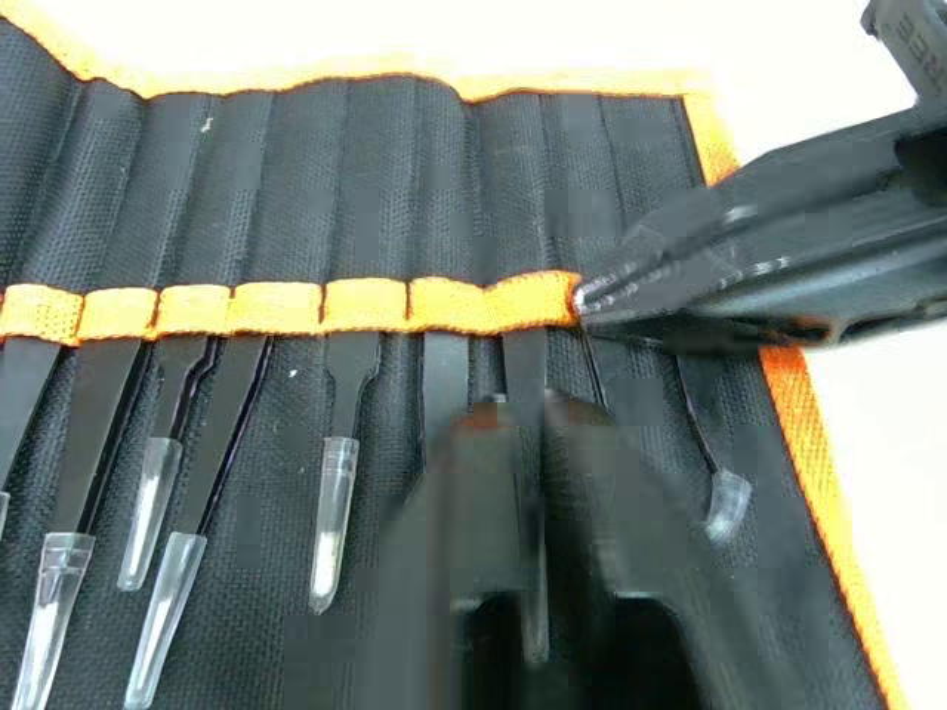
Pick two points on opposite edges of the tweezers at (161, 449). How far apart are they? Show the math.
True size ≈ 4.6 cm
Edges: (126, 589), (190, 336)
Size in pixels = √((190 - 126)² + (589 - 336)²) = 261 px
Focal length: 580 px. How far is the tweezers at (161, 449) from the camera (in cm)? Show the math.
Depth = focal length × true size / size in pixels = 580 × 4.6 / 261 = 10.2 cm
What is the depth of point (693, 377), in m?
0.112
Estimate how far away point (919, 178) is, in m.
0.092
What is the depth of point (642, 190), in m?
0.131
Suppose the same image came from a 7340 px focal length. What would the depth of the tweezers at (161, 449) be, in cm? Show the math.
Depth = focal length × true size / size in pixels = 7340 × 4.6 / 261 = 129.4 cm
